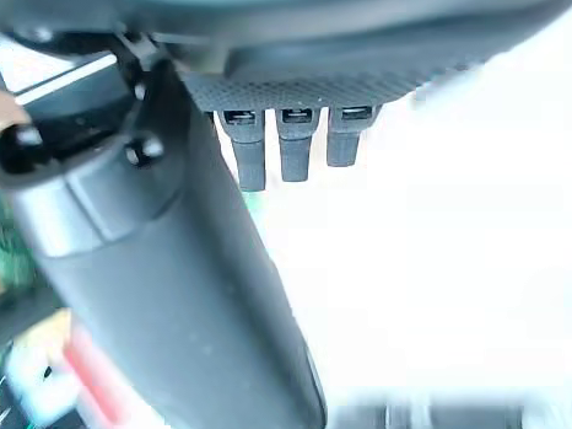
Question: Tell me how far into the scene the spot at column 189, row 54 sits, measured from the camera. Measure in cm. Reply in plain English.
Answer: Maybe 5.3 centimetres.

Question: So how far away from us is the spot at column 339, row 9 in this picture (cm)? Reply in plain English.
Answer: I'd say 4.5 centimetres.

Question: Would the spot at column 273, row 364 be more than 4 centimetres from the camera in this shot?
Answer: Yes

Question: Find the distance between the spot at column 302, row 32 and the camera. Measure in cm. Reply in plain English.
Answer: Roughly 4.8 centimetres.

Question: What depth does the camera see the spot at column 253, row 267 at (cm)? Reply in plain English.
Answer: Roughly 7.4 centimetres from the viewpoint.

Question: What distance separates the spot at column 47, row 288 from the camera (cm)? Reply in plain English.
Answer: Roughly 21.8 centimetres from the viewpoint.

